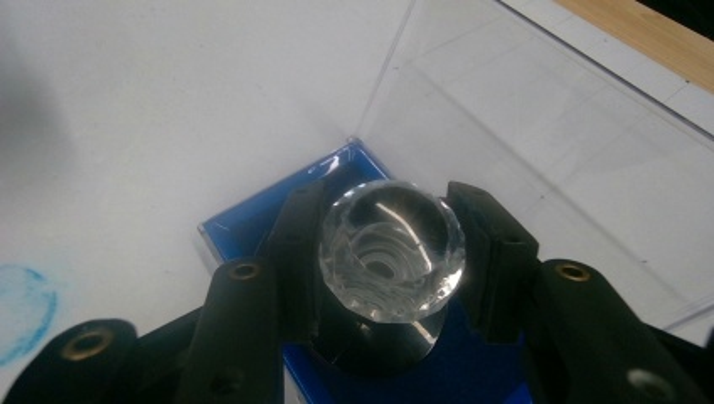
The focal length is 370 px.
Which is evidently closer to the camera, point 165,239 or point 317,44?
point 165,239

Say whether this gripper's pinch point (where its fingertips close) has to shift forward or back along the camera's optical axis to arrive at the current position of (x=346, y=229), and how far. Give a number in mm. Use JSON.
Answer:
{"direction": "back", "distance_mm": 24}

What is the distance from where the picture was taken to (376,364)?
0.321 feet

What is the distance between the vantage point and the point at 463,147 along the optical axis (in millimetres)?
206

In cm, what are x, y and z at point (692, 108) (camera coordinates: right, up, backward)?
(21.1, 5.9, -22.8)

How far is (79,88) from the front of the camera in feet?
0.72

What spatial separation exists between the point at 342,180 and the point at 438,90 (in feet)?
0.33

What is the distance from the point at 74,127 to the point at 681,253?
1.062 ft

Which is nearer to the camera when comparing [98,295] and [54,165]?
[98,295]

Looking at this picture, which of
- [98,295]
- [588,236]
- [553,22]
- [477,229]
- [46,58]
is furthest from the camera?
[553,22]

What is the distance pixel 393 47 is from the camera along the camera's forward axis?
0.25m

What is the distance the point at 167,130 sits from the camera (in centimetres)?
20.5

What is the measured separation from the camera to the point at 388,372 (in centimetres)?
9.8

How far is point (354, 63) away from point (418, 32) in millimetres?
57

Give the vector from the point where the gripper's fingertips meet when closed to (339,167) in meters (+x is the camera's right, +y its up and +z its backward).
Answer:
(-0.017, 0.023, -0.065)

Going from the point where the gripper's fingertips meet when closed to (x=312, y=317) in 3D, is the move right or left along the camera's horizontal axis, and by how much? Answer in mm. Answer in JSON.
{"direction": "left", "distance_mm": 18}

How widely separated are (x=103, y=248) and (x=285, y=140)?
0.10m

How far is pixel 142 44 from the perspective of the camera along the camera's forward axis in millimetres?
241

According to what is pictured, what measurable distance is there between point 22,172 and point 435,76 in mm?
237

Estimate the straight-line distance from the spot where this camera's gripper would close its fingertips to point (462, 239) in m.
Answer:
0.03

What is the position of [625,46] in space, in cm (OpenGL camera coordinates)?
(19.3, 11.1, -26.0)

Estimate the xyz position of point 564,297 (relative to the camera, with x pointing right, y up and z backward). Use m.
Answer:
(0.037, -0.017, -0.064)

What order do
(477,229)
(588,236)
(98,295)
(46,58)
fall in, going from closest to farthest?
(477,229) → (98,295) → (588,236) → (46,58)

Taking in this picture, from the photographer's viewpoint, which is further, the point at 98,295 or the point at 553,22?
the point at 553,22

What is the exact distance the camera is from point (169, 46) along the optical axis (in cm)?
24.2

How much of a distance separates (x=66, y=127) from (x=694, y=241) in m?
0.34

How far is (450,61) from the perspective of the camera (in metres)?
0.24
